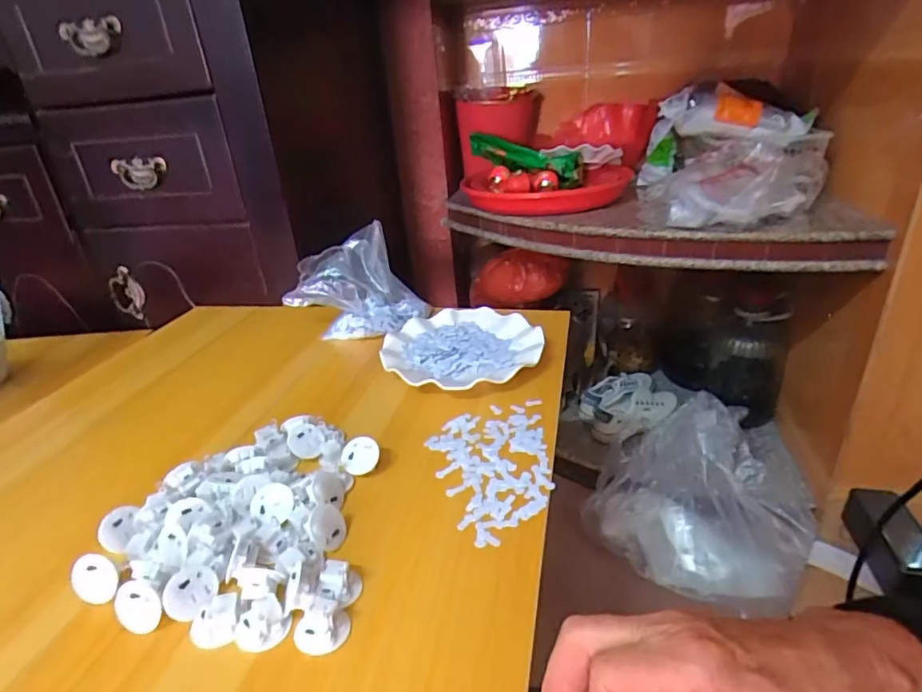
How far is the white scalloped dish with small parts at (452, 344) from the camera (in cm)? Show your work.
Edge pixels: (379, 353), (545, 345)
Actual size ~ 19.2 cm
Size in pixels = sqrt((545 - 379)**2 + (353 - 345)**2) = 166 px
Focal length ~ 530 px
Distance from the camera = focal length * actual size / size in pixels = 530 * 19.2 / 166 = 61.3 cm
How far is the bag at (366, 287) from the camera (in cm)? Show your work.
Edge pixels: (283, 303), (386, 247)
Actual size ~ 15.5 cm
Size in pixels = sqrt((386 - 283)**2 + (303 - 247)**2) = 117 px
Distance from the camera = focal length * actual size / size in pixels = 530 * 15.5 / 117 = 70.2 cm
